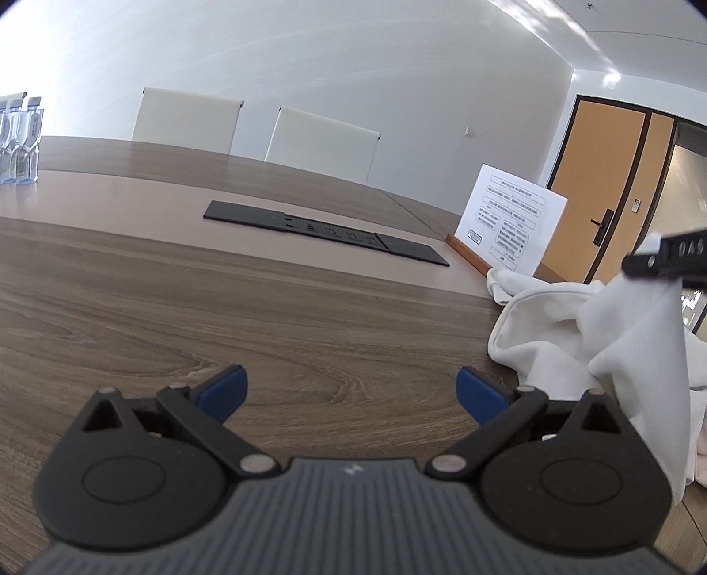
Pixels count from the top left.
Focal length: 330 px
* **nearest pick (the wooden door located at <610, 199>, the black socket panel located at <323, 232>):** the black socket panel
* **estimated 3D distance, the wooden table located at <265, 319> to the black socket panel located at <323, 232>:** 10.4 inches
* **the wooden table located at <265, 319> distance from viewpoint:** 11.0 inches
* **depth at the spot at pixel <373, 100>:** 86.3 inches
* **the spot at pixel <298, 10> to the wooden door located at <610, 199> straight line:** 113.1 inches
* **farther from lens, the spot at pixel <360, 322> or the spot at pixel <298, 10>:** the spot at pixel <298, 10>
